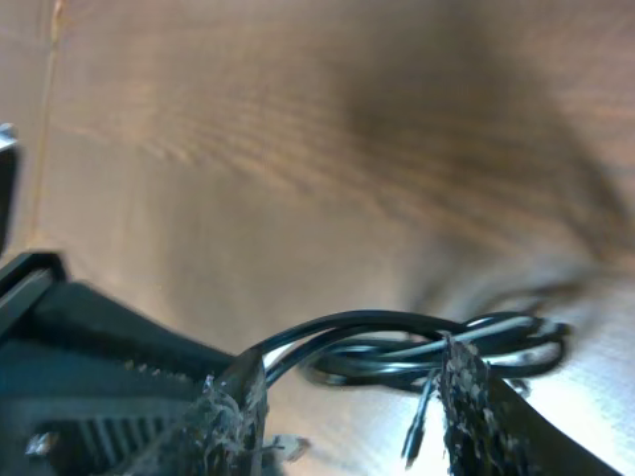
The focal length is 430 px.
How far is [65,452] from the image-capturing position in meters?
0.128

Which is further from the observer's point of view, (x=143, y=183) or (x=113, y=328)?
(x=143, y=183)

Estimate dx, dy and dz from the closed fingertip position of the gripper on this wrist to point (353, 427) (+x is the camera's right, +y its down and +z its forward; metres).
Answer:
(0.021, 0.104, 0.217)

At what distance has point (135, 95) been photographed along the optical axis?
563 mm

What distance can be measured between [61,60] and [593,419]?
892 mm

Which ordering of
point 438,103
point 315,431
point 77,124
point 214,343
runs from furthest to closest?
point 77,124
point 214,343
point 315,431
point 438,103

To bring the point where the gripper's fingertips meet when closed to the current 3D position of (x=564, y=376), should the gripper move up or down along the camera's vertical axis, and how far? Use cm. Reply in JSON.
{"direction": "down", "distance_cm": 3.8}

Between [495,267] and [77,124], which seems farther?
[77,124]

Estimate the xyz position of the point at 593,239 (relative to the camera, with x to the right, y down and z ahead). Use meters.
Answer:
(0.141, 0.001, 0.210)

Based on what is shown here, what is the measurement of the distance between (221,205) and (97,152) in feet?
1.063

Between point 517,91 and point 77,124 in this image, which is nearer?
point 517,91

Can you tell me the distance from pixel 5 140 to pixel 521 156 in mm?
231

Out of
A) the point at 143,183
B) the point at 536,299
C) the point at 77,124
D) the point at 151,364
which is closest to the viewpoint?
the point at 151,364

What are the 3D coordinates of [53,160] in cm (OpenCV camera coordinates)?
(-45.8, -13.5, 77.0)

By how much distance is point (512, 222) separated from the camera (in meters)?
0.238

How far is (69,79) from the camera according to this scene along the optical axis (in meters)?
0.730

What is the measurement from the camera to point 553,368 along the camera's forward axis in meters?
0.221

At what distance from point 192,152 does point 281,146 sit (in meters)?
0.140

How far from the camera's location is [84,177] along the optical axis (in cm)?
67.4

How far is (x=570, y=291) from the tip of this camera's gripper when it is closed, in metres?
0.176

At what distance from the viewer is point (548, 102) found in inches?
8.92

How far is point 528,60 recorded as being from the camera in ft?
0.768

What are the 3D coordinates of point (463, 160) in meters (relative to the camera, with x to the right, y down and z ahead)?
(0.090, -0.048, 0.259)

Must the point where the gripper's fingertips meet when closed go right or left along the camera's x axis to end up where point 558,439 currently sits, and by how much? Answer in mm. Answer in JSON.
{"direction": "right", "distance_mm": 28}

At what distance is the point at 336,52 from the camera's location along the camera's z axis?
332mm

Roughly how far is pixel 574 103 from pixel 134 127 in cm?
51.2

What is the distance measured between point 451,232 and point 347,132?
0.373 feet
